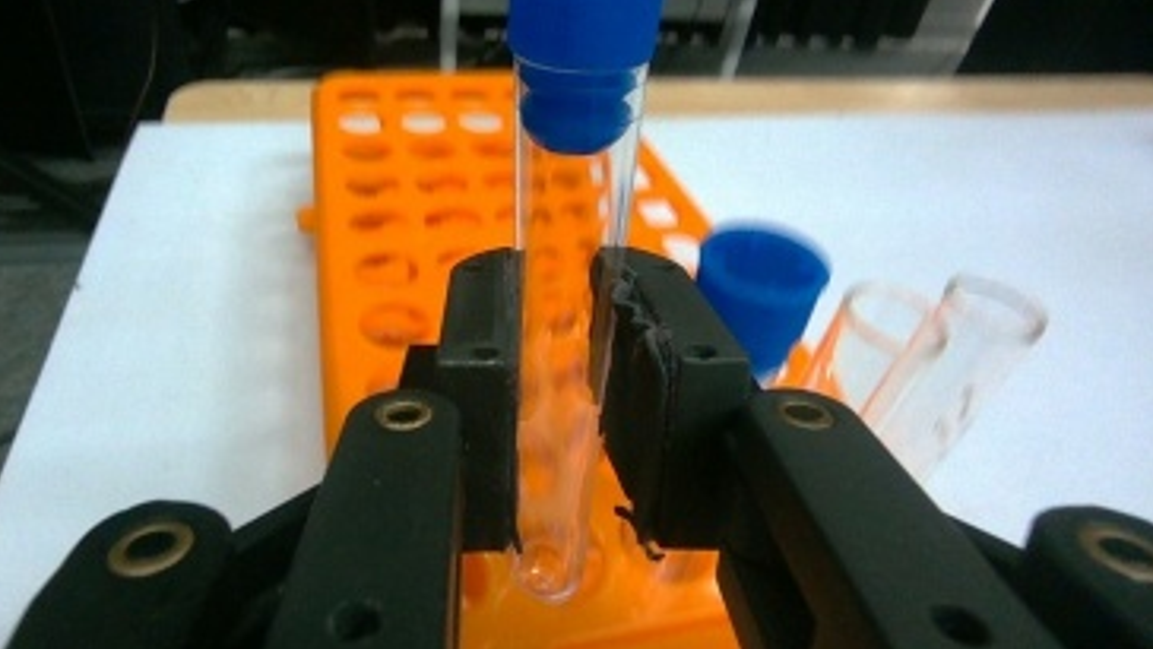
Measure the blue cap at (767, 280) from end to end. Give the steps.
True size ≈ 1.5 cm
Opposite edges: (732, 228), (800, 330)
Size in the image = sqrt((800 - 732)^2 + (330 - 228)^2) = 123 px
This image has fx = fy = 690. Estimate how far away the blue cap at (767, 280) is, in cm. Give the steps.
Depth = focal length * true size / size in the image = 690 * 1.5 / 123 = 8.4 cm
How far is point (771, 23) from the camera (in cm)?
226.1
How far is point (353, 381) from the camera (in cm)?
15.9
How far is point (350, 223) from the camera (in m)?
0.208
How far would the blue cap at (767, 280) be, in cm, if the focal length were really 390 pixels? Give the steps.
Depth = focal length * true size / size in the image = 390 * 1.5 / 123 = 4.8 cm
